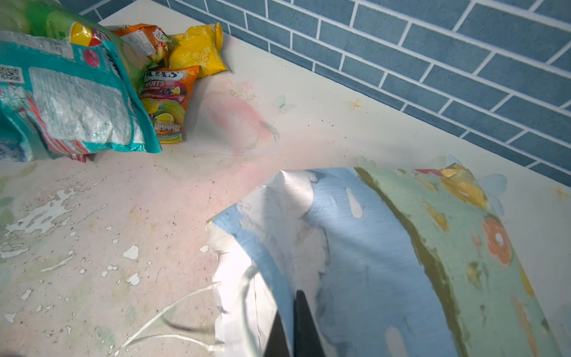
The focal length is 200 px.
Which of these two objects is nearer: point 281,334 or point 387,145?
point 281,334

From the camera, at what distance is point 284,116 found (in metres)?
0.40

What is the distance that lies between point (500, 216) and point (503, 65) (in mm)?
221

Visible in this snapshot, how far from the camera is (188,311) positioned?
10.19 inches

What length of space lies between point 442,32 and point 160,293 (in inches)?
21.39

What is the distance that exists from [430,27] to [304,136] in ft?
0.82

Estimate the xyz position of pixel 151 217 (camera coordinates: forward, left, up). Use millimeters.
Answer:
(305, 211, -43)

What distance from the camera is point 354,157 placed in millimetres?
368

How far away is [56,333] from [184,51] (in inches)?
18.31

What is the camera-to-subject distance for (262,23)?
0.45 m

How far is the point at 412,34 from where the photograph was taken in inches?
13.04

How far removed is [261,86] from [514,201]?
507 mm

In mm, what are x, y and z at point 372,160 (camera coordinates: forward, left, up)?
(367, -150, 45)

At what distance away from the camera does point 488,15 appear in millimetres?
276

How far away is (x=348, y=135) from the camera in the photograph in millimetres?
387

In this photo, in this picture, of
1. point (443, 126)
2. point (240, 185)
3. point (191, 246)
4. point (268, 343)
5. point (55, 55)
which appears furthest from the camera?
point (443, 126)

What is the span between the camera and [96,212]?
30.4 cm

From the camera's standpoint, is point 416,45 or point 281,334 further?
point 416,45

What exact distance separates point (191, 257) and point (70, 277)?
15.5 cm

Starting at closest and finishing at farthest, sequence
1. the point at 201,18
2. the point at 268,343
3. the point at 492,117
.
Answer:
the point at 268,343
the point at 492,117
the point at 201,18

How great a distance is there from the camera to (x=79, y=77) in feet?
0.55

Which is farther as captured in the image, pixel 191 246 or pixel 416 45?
pixel 416 45

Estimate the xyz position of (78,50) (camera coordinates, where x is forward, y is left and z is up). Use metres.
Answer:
(0.177, 0.186, 0.113)
